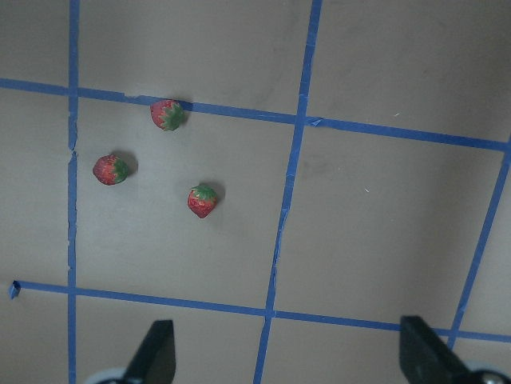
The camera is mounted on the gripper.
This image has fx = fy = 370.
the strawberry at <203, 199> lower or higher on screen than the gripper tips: Higher
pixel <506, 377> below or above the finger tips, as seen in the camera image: Below
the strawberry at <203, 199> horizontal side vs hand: Left
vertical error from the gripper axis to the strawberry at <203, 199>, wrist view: Up: 27 millimetres
